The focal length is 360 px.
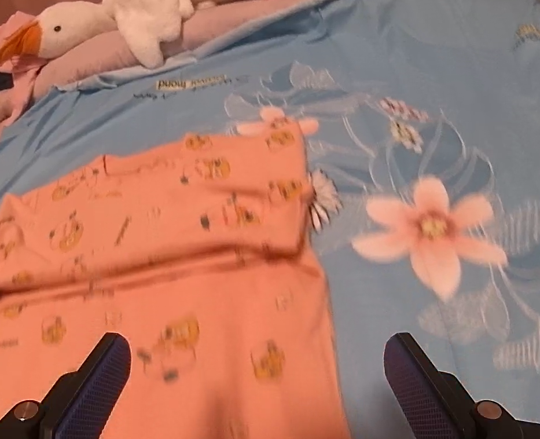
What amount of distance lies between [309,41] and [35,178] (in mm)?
470

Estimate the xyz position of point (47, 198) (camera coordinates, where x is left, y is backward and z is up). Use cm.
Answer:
(26.6, -37.0, 2.9)

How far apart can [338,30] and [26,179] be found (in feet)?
1.743

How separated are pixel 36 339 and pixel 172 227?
0.147 meters

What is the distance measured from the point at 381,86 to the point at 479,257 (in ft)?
0.863

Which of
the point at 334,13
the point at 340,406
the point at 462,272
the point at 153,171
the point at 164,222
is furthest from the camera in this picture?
the point at 334,13

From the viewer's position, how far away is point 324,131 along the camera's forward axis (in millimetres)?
350

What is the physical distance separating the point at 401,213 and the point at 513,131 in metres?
0.182

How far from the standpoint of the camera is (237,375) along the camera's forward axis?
18.9 cm

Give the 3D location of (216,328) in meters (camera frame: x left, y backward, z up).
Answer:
(0.033, -0.213, -0.067)

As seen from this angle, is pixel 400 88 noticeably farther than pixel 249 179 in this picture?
Yes

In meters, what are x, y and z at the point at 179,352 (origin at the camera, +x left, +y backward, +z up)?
(0.056, -0.205, -0.082)

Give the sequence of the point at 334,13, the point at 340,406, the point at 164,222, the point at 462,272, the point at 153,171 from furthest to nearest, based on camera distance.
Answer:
the point at 334,13
the point at 153,171
the point at 164,222
the point at 462,272
the point at 340,406

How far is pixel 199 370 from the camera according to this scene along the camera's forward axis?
7.67 inches

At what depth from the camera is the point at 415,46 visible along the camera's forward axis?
1.510 ft

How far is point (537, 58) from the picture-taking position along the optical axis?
390 mm

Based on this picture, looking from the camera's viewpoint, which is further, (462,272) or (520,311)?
(462,272)

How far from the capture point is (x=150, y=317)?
0.752 ft

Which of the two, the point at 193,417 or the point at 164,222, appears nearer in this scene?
the point at 193,417

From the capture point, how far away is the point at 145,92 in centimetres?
48.9

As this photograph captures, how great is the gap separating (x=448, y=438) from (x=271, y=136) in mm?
302

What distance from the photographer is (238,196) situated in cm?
28.9

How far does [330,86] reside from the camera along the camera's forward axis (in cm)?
42.0
